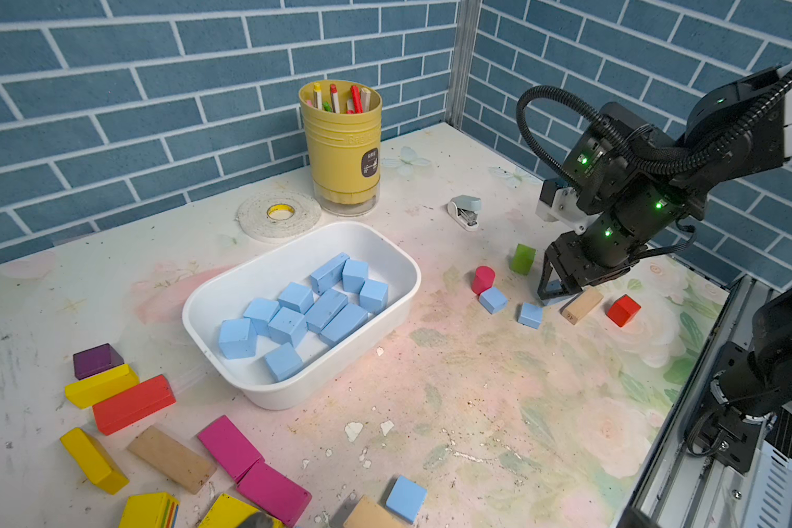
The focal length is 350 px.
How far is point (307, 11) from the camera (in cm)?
53.8
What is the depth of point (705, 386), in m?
0.477
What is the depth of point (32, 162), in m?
0.416
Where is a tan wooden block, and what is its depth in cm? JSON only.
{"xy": [373, 526], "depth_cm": 29.5}
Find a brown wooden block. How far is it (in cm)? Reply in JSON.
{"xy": [154, 446], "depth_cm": 32.4}
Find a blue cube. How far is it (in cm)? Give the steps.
Location: (237, 333)
Opposite edges: (235, 319), (239, 358)
Apparent size = sqrt((239 - 235)^2 + (358 - 319)^2) = 39 px
Physical size: about 4.1 cm
Distance = focal length * physical size / apparent size = 350 * 4.1 / 39 = 36.8 cm
